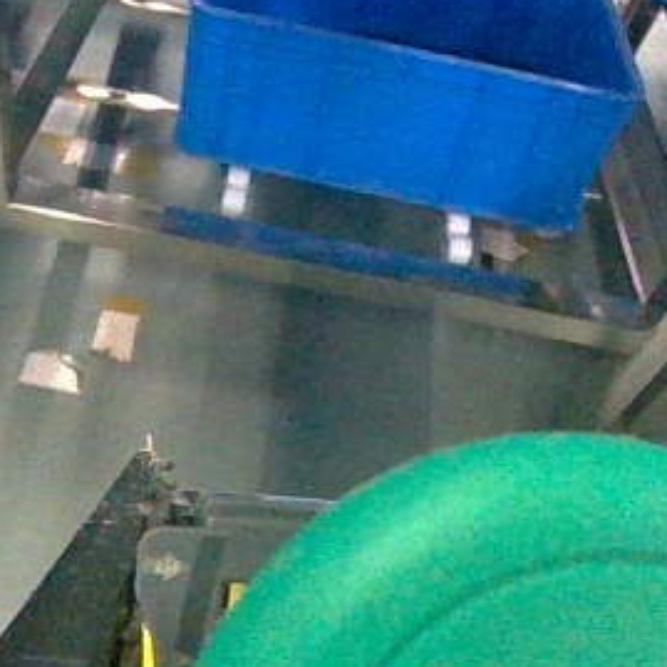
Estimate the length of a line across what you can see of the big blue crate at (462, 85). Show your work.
True span ≈ 40.6 cm
Opposite edges: (191, 25), (622, 121)
Apparent span = √((622 − 191)² + (121 − 25)²) = 442 px
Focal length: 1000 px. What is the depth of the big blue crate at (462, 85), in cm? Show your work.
Depth = focal length × true span / apparent span = 1000 × 40.6 / 442 = 91.9 cm
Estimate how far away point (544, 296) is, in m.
0.95
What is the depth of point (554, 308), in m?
0.94
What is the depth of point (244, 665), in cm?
6.6
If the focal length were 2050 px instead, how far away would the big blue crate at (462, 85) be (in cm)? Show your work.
Depth = focal length × true span / apparent span = 2050 × 40.6 / 442 = 188.3 cm
